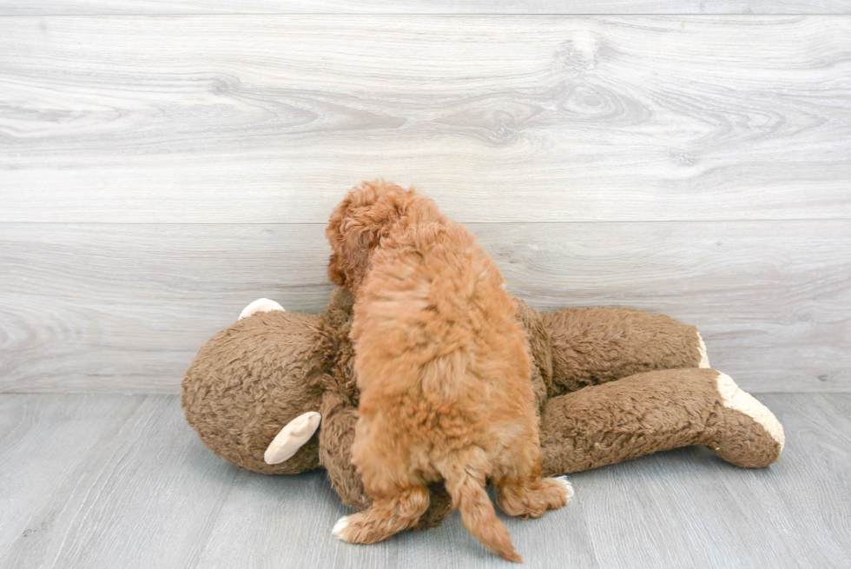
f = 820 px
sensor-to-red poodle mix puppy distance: 65 centimetres
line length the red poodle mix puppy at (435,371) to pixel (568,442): 19 centimetres
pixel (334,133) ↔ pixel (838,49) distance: 52 centimetres
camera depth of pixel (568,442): 77 centimetres
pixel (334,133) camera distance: 84 centimetres
